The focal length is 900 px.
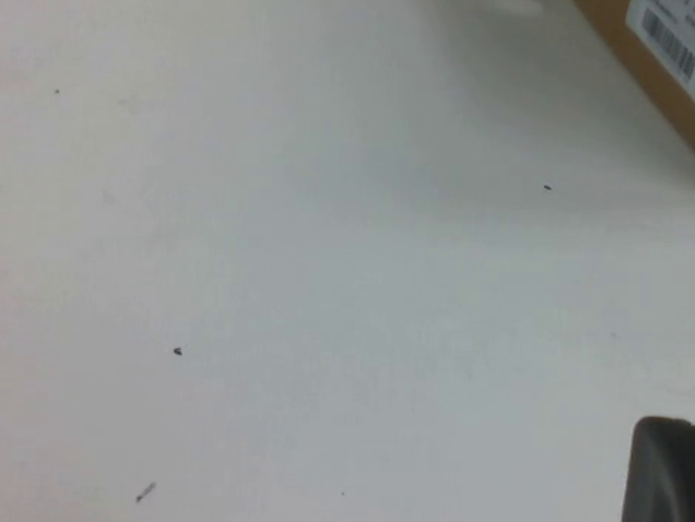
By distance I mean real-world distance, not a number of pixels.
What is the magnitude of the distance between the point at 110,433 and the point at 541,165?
21.0 cm

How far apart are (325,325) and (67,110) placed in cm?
15.5

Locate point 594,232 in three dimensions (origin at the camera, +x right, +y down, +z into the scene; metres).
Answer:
(0.095, -0.011, 0.344)

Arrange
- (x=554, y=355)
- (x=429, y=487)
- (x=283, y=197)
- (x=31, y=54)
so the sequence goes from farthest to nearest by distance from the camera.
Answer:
(x=31, y=54) > (x=283, y=197) > (x=554, y=355) > (x=429, y=487)

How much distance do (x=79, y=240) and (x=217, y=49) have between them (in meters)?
0.14

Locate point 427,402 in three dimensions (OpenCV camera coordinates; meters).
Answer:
(0.024, 0.043, 0.272)

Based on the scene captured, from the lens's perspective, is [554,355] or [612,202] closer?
[554,355]

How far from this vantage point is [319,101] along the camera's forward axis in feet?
1.30

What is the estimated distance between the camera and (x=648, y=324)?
30.7cm

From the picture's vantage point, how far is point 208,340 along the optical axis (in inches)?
11.19

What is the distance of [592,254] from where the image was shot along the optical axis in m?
0.33

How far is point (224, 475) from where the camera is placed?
0.25 m

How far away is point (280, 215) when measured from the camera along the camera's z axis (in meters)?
0.33

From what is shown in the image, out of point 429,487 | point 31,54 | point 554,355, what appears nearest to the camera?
point 429,487

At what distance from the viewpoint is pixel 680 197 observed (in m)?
0.36

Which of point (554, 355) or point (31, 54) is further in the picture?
point (31, 54)

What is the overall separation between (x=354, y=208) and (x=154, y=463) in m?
0.13

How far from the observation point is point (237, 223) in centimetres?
32.8

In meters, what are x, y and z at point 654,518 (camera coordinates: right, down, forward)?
(0.030, 0.025, 0.087)

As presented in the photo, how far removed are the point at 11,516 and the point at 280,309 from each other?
0.10m

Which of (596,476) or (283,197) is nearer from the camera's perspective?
(596,476)

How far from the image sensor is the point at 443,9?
1.549 feet
